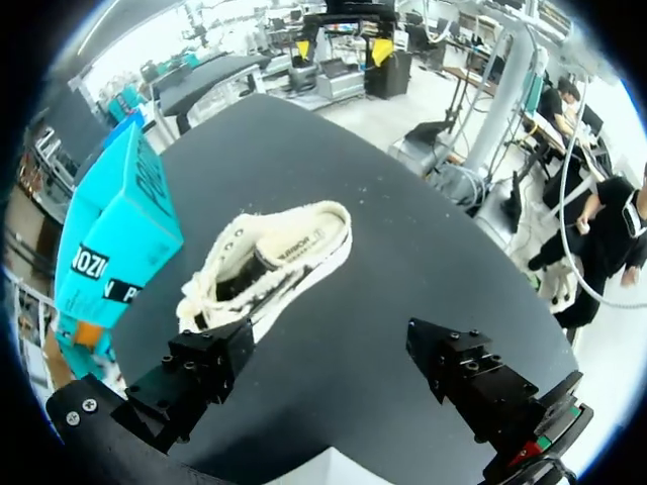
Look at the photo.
From the camera's point of view, is the shoe near (268,265) or the surface at (220,103) farther away? -> surface at (220,103)
How far into the scene is the surface at (208,274), counting from the camera in millimeters? -> 192
the depth at the surface at (391,429) in millimeters? -> 181
